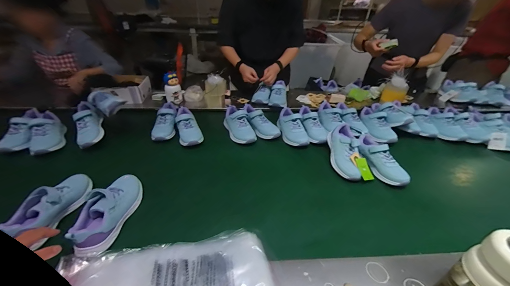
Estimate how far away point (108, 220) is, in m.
0.546
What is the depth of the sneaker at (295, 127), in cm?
97.7
